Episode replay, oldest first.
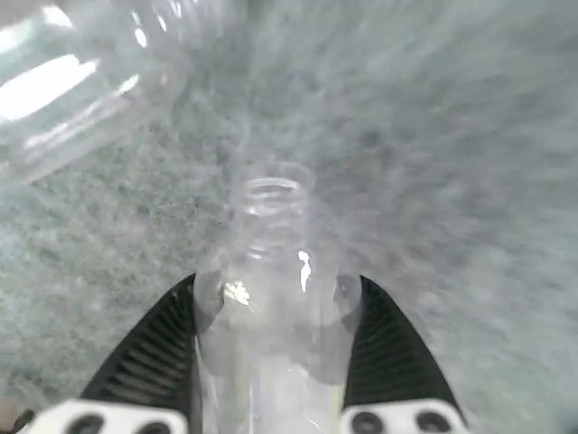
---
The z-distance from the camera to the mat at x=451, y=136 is 13.2 cm.
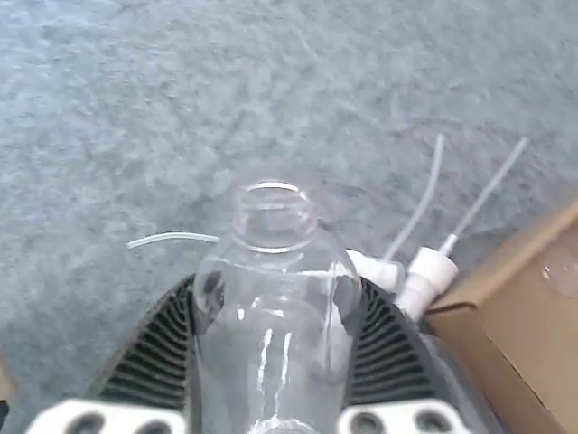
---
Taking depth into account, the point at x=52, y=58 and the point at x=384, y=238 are 23.2 cm apart.
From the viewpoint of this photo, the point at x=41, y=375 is 20.0 cm away.
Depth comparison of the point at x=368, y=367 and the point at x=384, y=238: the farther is the point at x=384, y=238.
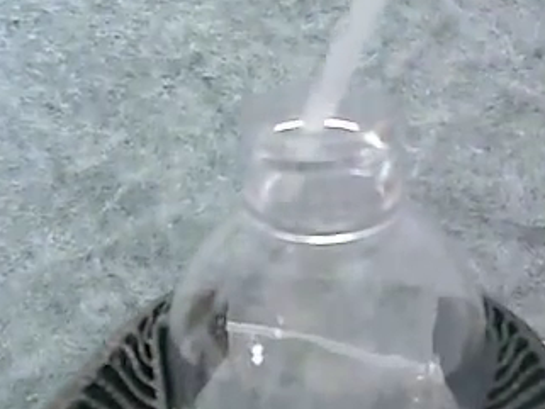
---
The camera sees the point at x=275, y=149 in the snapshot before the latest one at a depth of 24.9 cm.
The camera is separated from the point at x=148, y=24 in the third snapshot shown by 31.1 cm.
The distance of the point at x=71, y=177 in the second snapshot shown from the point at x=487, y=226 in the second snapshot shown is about 24.6 cm.
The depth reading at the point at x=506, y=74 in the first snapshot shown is 12.3 cm.
